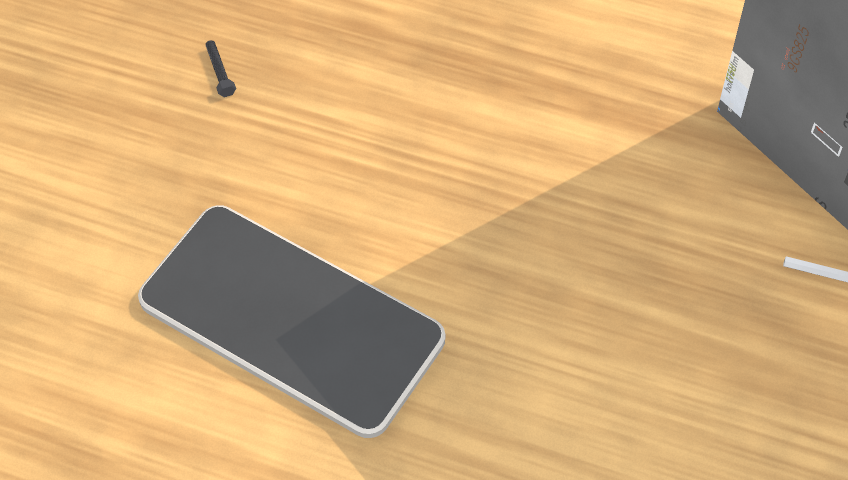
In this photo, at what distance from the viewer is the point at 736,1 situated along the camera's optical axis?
0.905 m

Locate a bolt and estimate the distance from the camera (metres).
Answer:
[220,72], 0.872 metres

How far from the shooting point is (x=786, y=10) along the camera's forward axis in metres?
0.756

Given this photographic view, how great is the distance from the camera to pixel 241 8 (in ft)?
2.976

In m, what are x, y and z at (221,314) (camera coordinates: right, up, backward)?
(-0.105, -0.039, -0.788)

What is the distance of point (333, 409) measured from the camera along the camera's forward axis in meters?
0.758

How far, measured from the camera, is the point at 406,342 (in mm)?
778

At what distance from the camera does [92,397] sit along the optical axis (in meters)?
0.773

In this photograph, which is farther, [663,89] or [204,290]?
[663,89]

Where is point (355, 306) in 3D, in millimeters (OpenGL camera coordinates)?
(-36, -35, -789)

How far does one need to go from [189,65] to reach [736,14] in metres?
0.323

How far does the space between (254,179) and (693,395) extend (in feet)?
0.873

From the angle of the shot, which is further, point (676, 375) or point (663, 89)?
point (663, 89)

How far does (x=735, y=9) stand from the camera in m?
0.901

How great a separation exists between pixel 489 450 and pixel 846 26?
0.268 m

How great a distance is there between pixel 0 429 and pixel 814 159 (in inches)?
17.50

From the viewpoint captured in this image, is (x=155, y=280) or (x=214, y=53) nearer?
(x=155, y=280)

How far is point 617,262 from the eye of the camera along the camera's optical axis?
0.811 m
